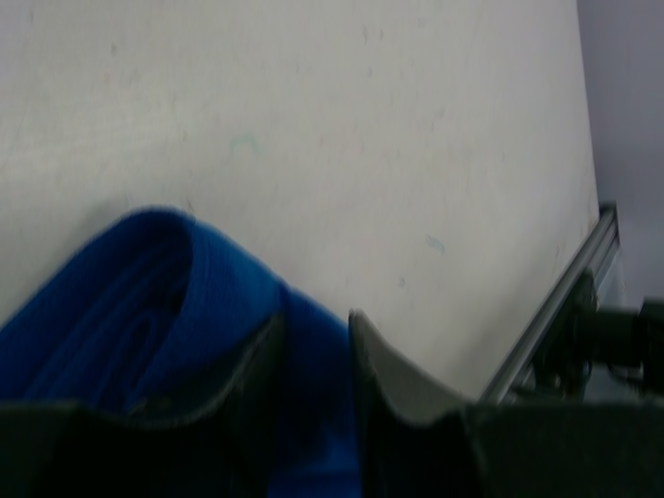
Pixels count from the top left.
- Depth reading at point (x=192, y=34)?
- 15.1 centimetres
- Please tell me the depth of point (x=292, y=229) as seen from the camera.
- 18.4 centimetres
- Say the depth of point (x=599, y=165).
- 62.2 centimetres
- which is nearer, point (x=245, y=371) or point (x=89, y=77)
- point (x=245, y=371)
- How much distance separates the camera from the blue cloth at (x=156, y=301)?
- 13.3 centimetres
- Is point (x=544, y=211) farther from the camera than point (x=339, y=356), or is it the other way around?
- point (x=544, y=211)
